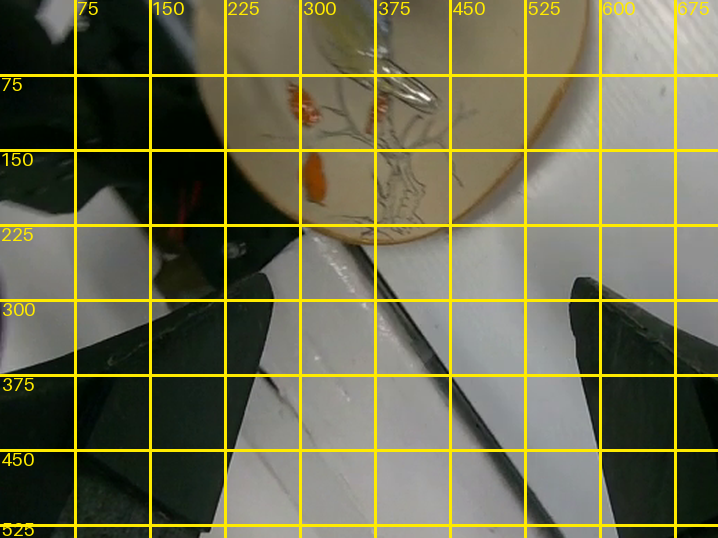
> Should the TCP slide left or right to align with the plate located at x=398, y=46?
left
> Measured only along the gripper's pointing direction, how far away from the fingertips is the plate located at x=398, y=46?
~6.0 in
